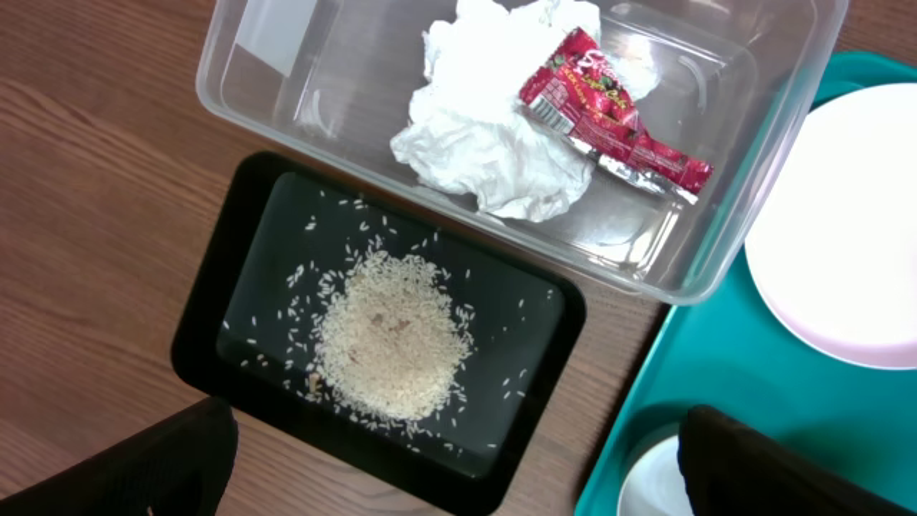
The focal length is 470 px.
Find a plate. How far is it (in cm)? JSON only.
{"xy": [833, 237], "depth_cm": 32.4}
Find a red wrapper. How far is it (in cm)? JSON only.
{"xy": [575, 95], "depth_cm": 31.3}
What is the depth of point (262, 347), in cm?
38.4
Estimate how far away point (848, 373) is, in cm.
33.0
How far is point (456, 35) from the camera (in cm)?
32.3
